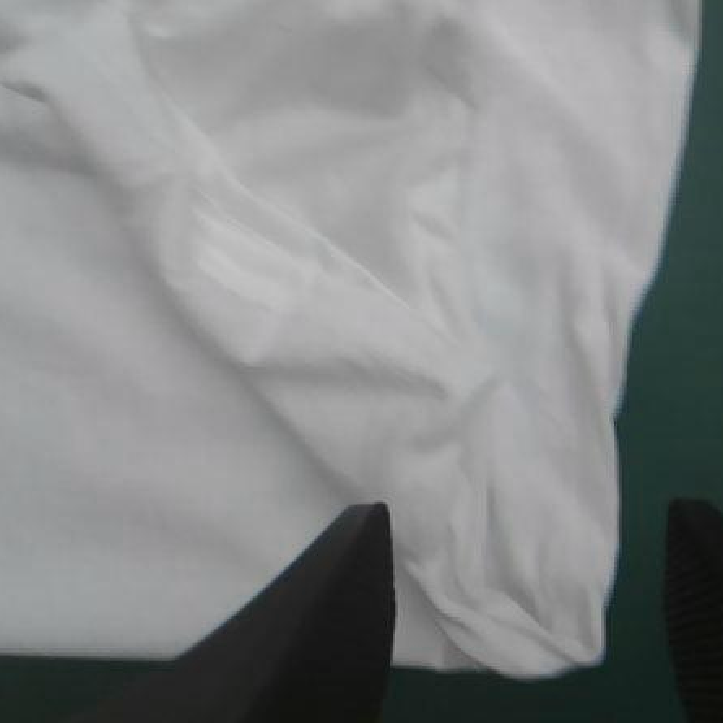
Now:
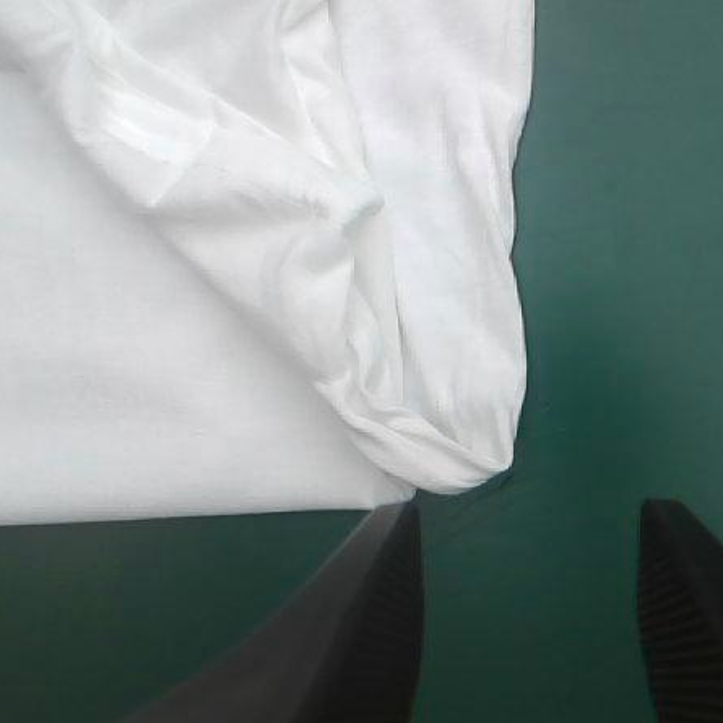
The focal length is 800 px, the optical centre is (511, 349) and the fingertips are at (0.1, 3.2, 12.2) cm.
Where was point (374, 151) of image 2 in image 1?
[486, 310]
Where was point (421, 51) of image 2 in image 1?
[548, 209]
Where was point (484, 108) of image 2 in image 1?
[608, 276]
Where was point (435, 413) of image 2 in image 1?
[517, 584]
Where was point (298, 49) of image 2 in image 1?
[424, 204]
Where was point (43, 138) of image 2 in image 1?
[121, 259]
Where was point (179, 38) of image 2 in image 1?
[291, 173]
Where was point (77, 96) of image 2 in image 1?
[173, 234]
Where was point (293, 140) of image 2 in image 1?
[407, 299]
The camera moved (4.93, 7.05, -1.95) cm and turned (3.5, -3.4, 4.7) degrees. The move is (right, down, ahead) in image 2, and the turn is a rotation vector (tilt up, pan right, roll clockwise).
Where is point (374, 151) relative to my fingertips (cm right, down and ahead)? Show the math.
Match in image 1: (486, 310)
Lens distortion: small
With the camera's turn undone = (486, 310) rotated by (-3.5, 3.4, -4.7) degrees = (532, 359)
Parallax in y = 359 - 151 = 208 px
Pixels from centre = 359 - 349 = 10 px
Depth = (focal length * move down - pixels from centre * move ahead) / parallax = (800 * 7.05 - 10 * (-1.95)) / 208 = (5640 - (-19.5)) / 208 = 5659.5 / 208 = 27.2 cm
Right of the camera = (x - centre x) * depth / focal length = (374 - 511) * 27.2 / 800 = -4.7 cm
Down from the camera = (y - centre y) * depth / focal length = (151 - 349) * 27.2 / 800 = -6.7 cm
Offset = (right, down, depth) - fingertips = (-4.7, -6.7, 27.2) - (0.1, 3.2, 12.2) = (-4.8, -9.9, 15.0) cm
Would closing now pinch that exact spot? no
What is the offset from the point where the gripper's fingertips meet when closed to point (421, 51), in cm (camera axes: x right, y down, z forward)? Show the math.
Match in image 1: (548, 209)
Lens distortion: small
With the camera's turn undone = (548, 209) rotated by (-3.5, 3.4, -4.7) degrees = (586, 254)
Parallax in y = 254 - 51 = 203 px
Pixels from centre = 254 - 349 = -95 px
Depth = (focal length * move down - pixels from centre * move ahead) / parallax = (800 * 7.05 - (-95) * (-1.95)) / 203 = (5640 - 185.25) / 203 = 5454.75 / 203 = 26.9 cm
Right of the camera = (x - centre x) * depth / focal length = (421 - 511) * 26.9 / 800 = -3.0 cm
Down from the camera = (y - centre y) * depth / focal length = (51 - 349) * 26.9 / 800 = -10.0 cm
Offset = (right, down, depth) - fingertips = (-3.0, -10.0, 26.9) - (0.1, 3.2, 12.2) = (-3.1, -13.2, 14.7) cm
Would closing now pinch that exact spot? no
